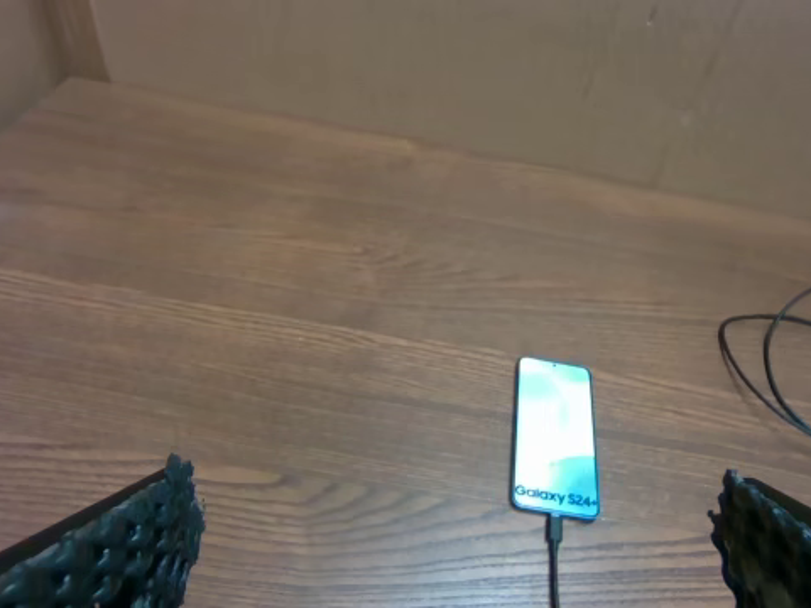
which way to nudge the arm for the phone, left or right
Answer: Right.
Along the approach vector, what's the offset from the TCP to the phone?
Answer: About 28.4cm.
